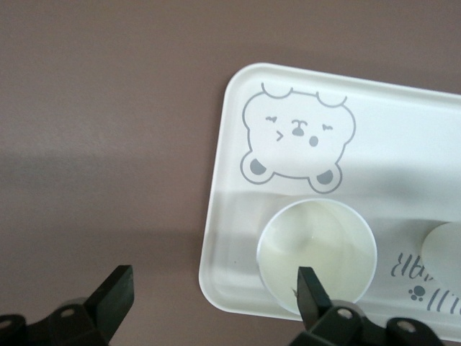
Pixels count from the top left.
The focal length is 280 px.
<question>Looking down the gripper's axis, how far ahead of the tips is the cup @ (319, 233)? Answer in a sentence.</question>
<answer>That'd be 9.4 cm.</answer>
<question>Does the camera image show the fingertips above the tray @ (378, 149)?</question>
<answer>No.</answer>
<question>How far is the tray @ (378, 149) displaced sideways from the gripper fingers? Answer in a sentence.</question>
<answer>It's 14.4 cm right.</answer>
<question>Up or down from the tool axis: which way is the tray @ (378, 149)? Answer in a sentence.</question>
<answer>In the gripper frame, the vertical direction toward the tray @ (378, 149) is up.</answer>
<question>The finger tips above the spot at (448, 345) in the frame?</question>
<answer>Yes.</answer>
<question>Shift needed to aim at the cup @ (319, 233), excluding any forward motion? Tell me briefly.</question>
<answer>9.0 cm right and 0.1 cm up, then it's aligned.</answer>
